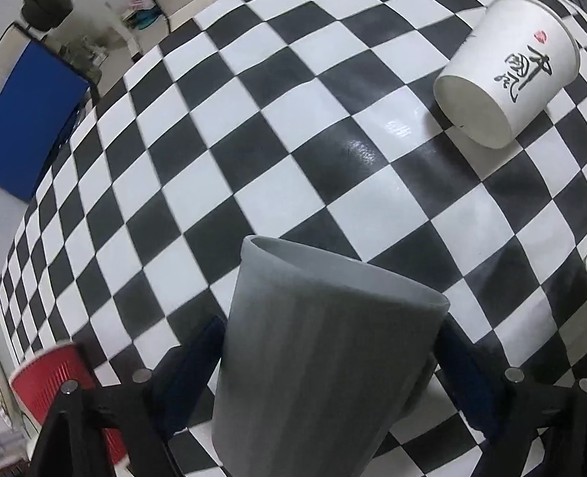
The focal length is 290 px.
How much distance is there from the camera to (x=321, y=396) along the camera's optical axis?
0.248 feet

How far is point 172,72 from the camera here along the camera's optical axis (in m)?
0.199

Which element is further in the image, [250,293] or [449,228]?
[449,228]

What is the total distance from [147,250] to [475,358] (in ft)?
0.664

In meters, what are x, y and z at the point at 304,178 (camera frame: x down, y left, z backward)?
(-0.035, -0.006, -0.167)

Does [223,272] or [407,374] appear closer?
[407,374]

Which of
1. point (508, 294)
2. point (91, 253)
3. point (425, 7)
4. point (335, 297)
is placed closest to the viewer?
point (335, 297)

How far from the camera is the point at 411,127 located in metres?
0.155

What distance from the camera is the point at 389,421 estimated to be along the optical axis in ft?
0.276

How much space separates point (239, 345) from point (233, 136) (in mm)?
138

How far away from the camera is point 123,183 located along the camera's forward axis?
19.9 cm

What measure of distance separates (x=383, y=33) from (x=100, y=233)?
0.888ft

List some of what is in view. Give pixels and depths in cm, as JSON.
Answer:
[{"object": "ribbed grey plastic mug", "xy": [320, 381], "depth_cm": 7.5}]

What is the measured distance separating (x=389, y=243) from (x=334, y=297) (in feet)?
0.304

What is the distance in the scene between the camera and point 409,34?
159 millimetres

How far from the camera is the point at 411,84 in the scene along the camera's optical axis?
0.157m

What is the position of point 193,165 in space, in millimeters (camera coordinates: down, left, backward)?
(-49, 69, -185)

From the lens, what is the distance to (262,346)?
0.271 ft
